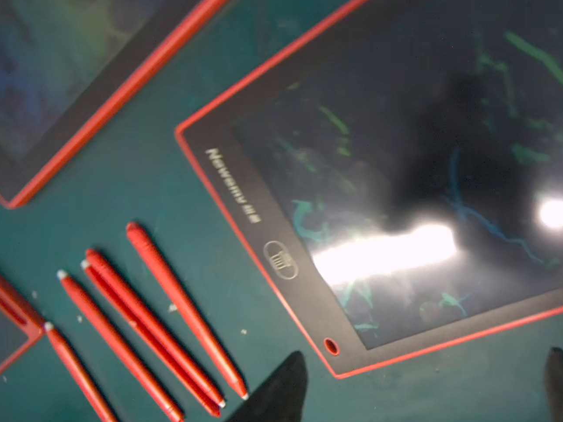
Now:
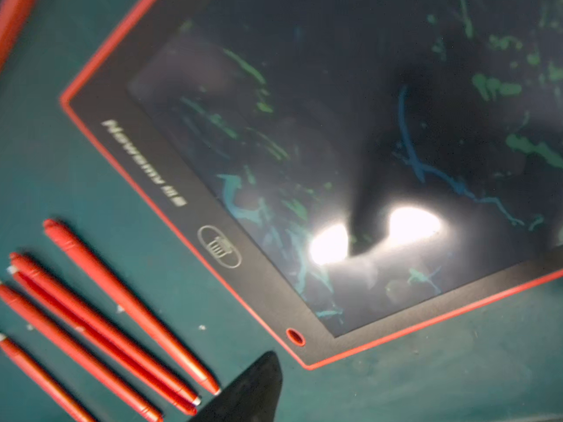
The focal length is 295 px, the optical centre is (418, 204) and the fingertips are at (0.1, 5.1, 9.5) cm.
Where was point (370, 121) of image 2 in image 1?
[427, 170]
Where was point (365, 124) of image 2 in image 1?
[423, 172]
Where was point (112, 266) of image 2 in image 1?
[176, 269]
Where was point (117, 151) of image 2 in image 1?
[212, 173]
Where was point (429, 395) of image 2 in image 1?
[444, 414]
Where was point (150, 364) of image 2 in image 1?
[187, 363]
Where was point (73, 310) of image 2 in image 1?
[130, 305]
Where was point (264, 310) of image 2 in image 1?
[308, 319]
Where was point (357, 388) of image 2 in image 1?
[377, 401]
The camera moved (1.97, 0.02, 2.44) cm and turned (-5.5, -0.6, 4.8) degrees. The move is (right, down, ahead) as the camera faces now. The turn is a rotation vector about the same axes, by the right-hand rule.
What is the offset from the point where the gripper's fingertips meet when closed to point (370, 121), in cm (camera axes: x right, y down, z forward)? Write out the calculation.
Match in image 1: (427, 170)
Lens distortion: small
Without the rotation = (427, 170) rotated by (5.5, 0.6, -4.8) degrees = (426, 140)
Disparity in x = 426 - 370 = 56 px
Pixels from centre = 426 - 418 = 8 px
Depth = (focal length · move right - pixels from centre · move ahead) / disparity = (295 · 1.97 - 8 · 2.44) / 56 = (581.15 - 19.52) / 56 = 561.63 / 56 = 10.0 cm
Right of the camera ≈ -1.6 cm
Down from the camera ≈ -2.6 cm
From the fingertips = (right, down, depth) - fingertips = (-1.6, -2.6, 10.0) - (0.1, 5.1, 9.5) = (-1.7, -7.7, 0.5) cm
Between the fingers? no
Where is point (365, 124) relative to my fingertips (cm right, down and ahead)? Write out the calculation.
Match in image 1: (423, 172)
Lens distortion: small
Without the rotation = (423, 172) rotated by (5.5, 0.6, -4.8) degrees = (422, 143)
Disparity in x = 422 - 365 = 57 px
Pixels from centre = 422 - 418 = 4 px
Depth = (focal length · move right - pixels from centre · move ahead) / disparity = (295 · 1.97 - 4 · 2.44) / 57 = (581.15 - 9.76) / 57 = 571.39 / 57 = 10.0 cm
Right of the camera ≈ -1.8 cm
Down from the camera ≈ -2.5 cm
From the fingertips = (right, down, depth) - fingertips = (-1.8, -2.5, 10.0) - (0.1, 5.1, 9.5) = (-1.9, -7.6, 0.5) cm
Between the fingers? no
